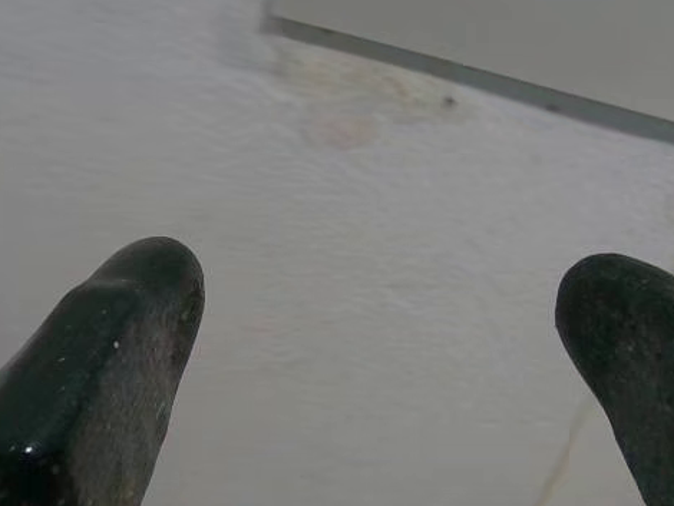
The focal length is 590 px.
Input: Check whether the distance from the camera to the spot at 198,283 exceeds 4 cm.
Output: Yes
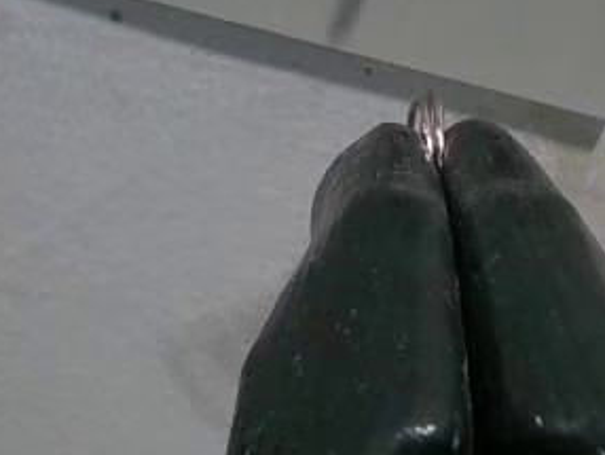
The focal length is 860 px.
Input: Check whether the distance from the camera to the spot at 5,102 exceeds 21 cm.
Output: Yes
